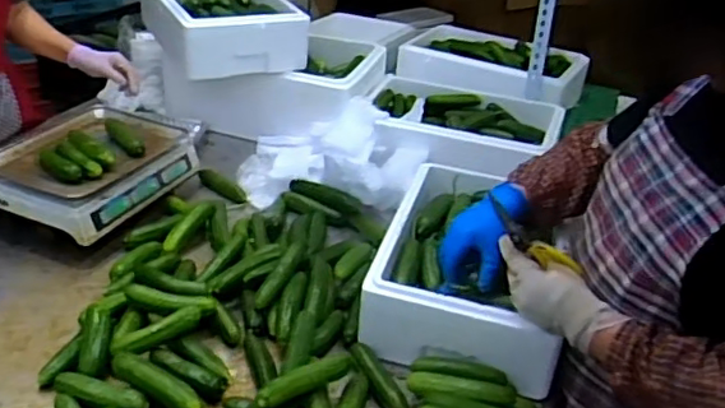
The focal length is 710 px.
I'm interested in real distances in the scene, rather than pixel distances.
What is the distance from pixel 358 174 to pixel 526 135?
446mm

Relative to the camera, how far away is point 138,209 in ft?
4.227

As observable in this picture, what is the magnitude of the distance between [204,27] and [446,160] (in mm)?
564

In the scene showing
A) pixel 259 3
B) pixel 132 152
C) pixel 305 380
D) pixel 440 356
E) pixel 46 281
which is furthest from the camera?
pixel 259 3

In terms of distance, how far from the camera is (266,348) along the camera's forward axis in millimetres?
1034

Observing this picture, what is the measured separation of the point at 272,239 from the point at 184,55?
0.475 meters

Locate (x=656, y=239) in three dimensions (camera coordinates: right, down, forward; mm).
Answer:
(345, 41, 857)

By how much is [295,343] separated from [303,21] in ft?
2.609

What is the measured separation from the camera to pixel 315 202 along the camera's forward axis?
1420mm

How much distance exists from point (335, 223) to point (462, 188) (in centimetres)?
25.8

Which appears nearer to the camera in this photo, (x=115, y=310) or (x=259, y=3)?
(x=115, y=310)

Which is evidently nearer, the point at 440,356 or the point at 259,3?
the point at 440,356

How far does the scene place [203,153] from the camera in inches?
64.13

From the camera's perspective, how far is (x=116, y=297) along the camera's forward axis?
42.30 inches

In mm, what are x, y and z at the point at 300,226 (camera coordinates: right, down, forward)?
(-113, 41, 1294)

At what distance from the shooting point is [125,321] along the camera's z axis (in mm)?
1040

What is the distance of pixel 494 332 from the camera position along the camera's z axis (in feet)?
3.195

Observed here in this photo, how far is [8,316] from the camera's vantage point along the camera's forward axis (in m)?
1.046

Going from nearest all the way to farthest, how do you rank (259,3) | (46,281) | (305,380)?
(305,380) → (46,281) → (259,3)

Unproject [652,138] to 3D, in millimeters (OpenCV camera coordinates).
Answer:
(376, -86, 943)

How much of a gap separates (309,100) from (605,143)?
0.689 metres

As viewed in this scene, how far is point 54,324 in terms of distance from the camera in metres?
1.060

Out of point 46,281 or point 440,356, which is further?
point 46,281
